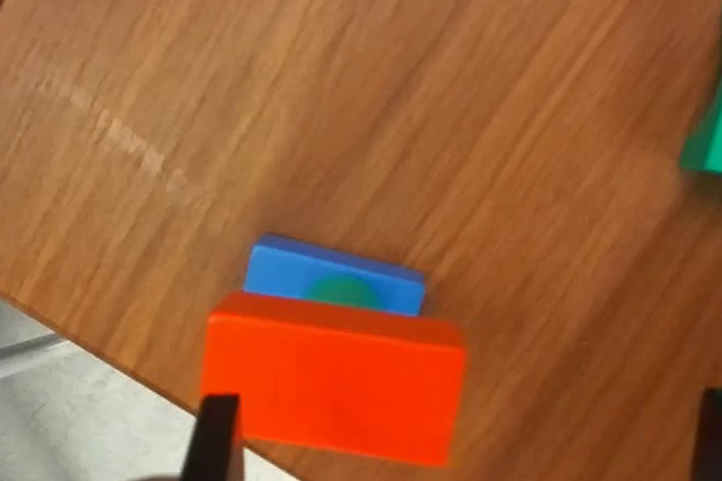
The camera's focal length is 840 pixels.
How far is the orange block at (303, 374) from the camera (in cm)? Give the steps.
Real size ≈ 6.8 cm
Endpoints: (202, 360), (460, 396)
Size in pixels = √((460 - 202)² + (396 - 360)²) = 260 px
Distance = focal length · real size / size in pixels = 840 · 6.8 / 260 = 22.0 cm
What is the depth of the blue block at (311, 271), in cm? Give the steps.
Real size ≈ 5.8 cm
Endpoints: (248, 262), (424, 288)
Size in pixels = √((424 - 248)² + (288 - 262)²) = 178 px
Distance = focal length · real size / size in pixels = 840 · 5.8 / 178 = 27.4 cm
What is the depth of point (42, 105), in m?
0.301
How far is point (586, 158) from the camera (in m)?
0.284
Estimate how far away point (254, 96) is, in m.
0.292
